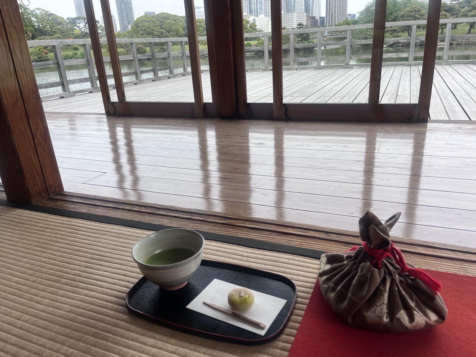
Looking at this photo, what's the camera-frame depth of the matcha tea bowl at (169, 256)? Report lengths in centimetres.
85.2 cm
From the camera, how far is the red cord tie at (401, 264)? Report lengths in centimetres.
79.6 cm
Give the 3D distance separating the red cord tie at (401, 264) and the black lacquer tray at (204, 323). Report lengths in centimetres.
33.2 cm
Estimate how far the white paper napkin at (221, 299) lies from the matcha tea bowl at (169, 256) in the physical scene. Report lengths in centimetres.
11.5 cm
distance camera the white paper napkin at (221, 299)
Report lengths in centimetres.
83.1 cm
